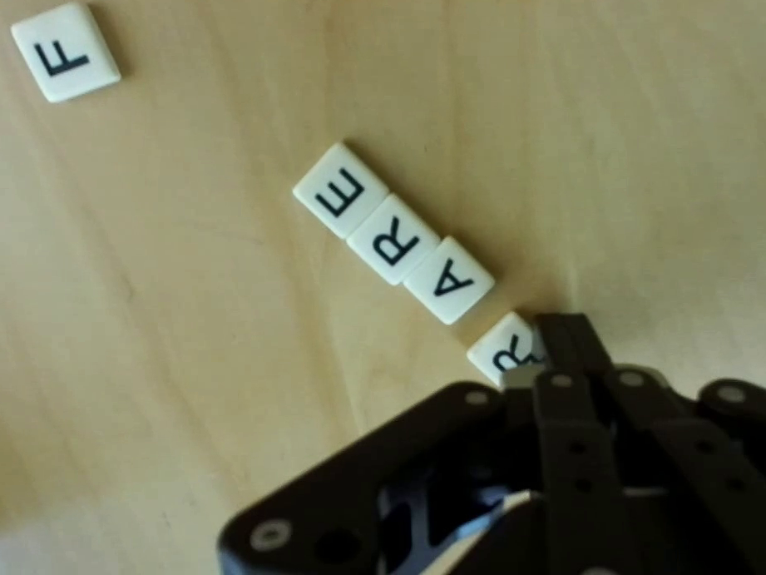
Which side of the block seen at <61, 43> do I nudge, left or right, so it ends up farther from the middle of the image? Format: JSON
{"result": "right"}
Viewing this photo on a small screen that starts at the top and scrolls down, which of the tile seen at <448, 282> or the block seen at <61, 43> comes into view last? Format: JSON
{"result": "the tile"}
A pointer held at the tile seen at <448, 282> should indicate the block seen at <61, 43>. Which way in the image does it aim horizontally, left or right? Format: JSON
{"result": "left"}
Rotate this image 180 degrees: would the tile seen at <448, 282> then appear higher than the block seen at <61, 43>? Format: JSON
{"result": "yes"}
